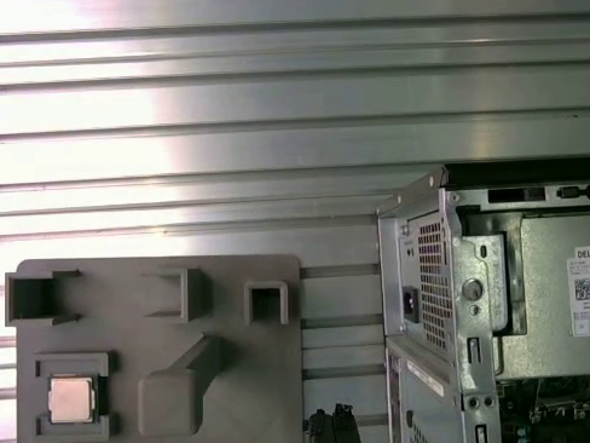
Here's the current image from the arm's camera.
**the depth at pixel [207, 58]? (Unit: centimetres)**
39.4 centimetres.

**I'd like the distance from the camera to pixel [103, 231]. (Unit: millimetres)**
380 millimetres.

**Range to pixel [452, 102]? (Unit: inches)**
15.5 inches.

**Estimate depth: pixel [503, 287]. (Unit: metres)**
0.210 metres.

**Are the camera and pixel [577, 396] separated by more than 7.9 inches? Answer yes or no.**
Yes.

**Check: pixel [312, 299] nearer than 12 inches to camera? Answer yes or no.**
No.

